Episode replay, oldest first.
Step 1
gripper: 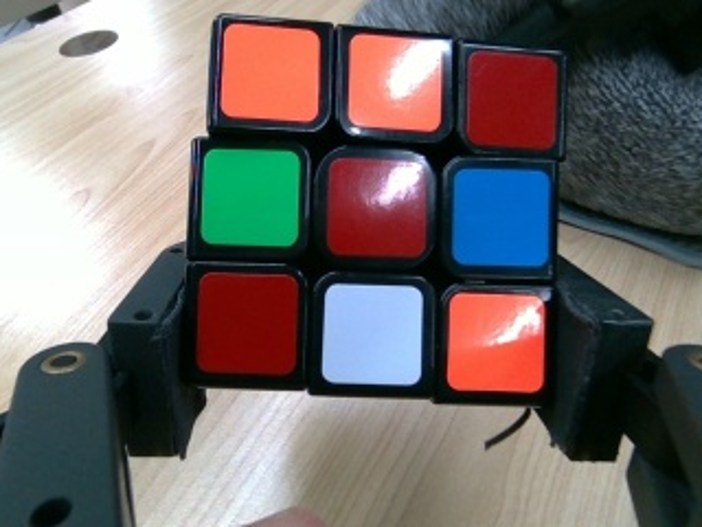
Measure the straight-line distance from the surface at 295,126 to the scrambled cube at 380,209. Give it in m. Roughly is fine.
It comes to 0.02 meters.
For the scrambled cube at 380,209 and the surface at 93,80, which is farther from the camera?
The surface at 93,80 is more distant.
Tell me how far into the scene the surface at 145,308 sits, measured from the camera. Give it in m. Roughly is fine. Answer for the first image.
Close to 0.07 meters.
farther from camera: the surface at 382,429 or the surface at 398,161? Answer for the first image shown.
I'd go with the surface at 382,429.
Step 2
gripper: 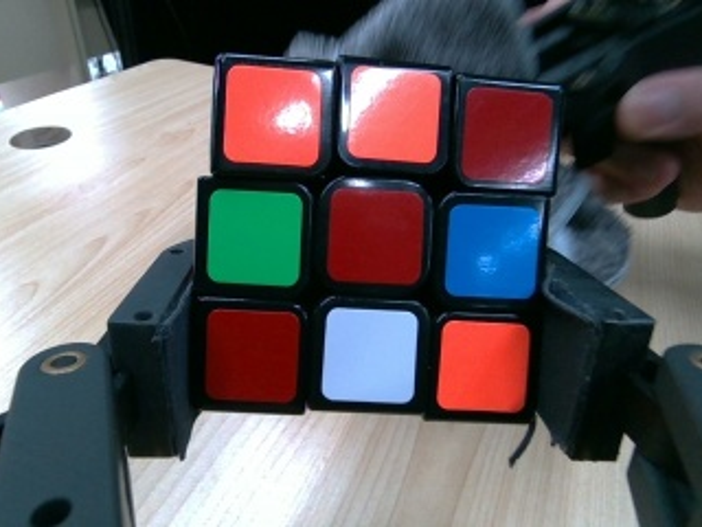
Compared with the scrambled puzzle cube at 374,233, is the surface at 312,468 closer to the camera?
no
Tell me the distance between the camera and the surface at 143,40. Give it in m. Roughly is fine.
Approximately 1.25 meters.
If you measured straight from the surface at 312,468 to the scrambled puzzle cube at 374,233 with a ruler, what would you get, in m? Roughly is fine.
About 0.13 meters apart.
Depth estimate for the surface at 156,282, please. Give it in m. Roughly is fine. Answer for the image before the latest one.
Looks like 0.08 meters.
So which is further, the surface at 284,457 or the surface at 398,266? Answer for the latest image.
The surface at 284,457, it's more distant.
